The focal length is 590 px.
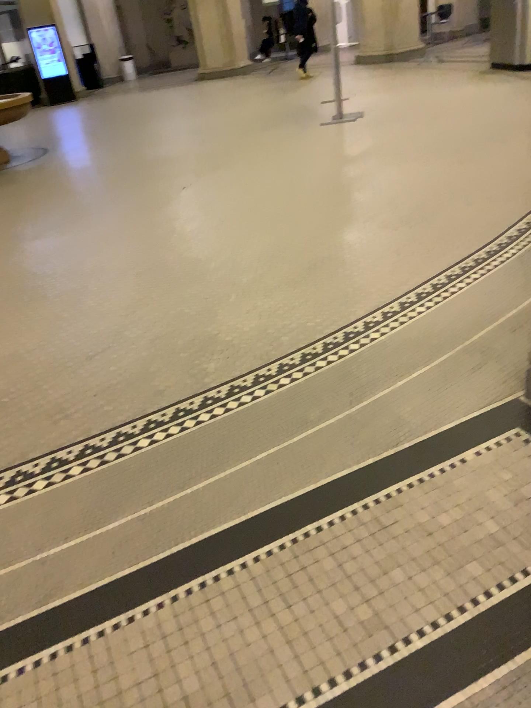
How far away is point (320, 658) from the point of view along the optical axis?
1350 millimetres

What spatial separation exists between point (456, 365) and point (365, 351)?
382 millimetres

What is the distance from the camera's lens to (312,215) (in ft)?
13.7

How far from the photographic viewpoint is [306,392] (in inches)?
90.4

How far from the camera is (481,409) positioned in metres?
2.05

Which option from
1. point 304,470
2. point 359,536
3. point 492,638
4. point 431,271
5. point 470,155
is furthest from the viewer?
point 470,155

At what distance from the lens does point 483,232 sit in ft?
11.4

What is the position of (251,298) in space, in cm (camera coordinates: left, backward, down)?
(7, -312, -25)

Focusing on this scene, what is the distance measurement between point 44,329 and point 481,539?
248cm

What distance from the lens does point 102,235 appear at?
4.53m

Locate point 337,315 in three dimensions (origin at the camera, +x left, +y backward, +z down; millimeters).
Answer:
(-351, -2816, -149)

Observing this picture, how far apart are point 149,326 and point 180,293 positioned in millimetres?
396

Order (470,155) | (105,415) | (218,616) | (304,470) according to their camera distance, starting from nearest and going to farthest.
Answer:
(218,616)
(304,470)
(105,415)
(470,155)

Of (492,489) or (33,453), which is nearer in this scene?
(492,489)

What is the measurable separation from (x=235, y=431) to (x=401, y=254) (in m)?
1.72

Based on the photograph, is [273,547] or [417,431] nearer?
[273,547]

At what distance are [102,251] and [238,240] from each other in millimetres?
1003

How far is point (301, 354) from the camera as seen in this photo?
8.36 feet

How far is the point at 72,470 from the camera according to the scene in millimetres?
2088

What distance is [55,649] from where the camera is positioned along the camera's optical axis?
1.46 metres

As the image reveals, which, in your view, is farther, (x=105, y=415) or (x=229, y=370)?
(x=229, y=370)

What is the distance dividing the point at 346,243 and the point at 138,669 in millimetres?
2764

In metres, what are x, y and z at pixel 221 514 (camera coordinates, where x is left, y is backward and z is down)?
(0.13, -1.79, 0.51)
